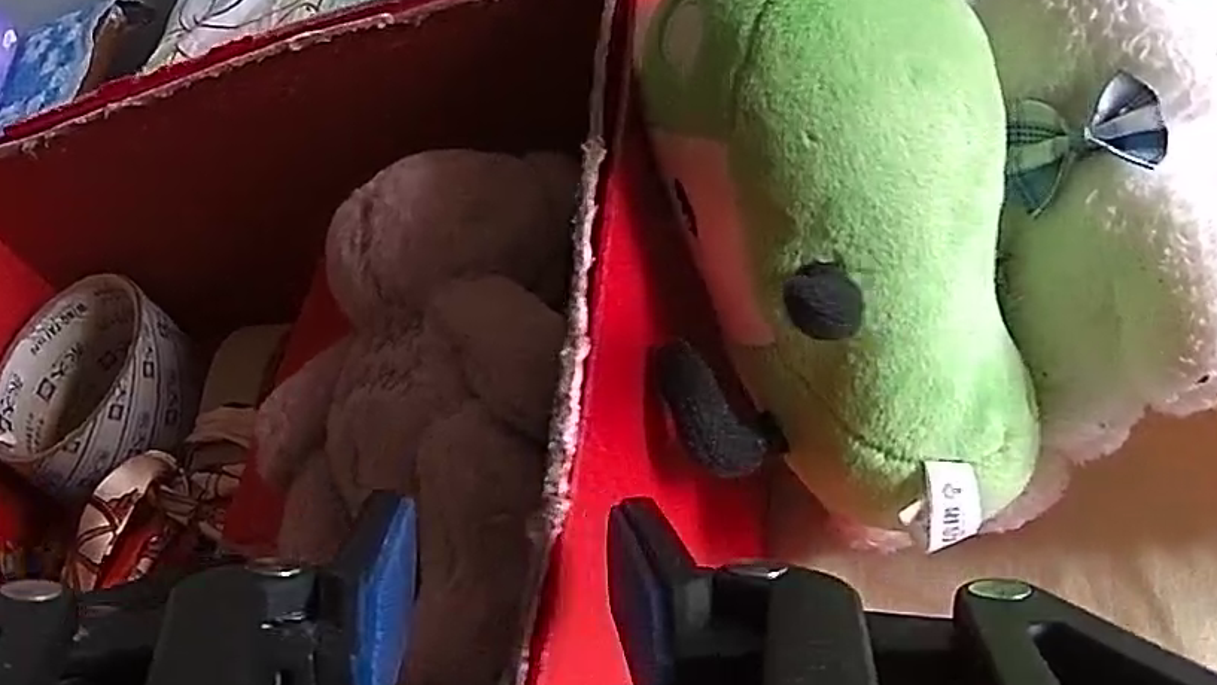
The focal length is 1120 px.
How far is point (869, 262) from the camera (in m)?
0.198
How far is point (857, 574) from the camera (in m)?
0.273
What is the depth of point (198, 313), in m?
0.418
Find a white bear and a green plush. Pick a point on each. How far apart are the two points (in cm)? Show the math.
White bear: pixel (1140, 276), depth: about 20.6 cm
Green plush: pixel (817, 81), depth: about 19.2 cm
Offset in the image plane: about 8.5 cm
Depth offset = 20.6 - 19.2 = 1.4 cm
Total distance = sqrt(offset in the image plane^2 + depth offset^2) = sqrt(8.5^2 + 1.4^2) = 8.6 cm
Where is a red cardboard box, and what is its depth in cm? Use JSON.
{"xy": [197, 182], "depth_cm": 36.0}
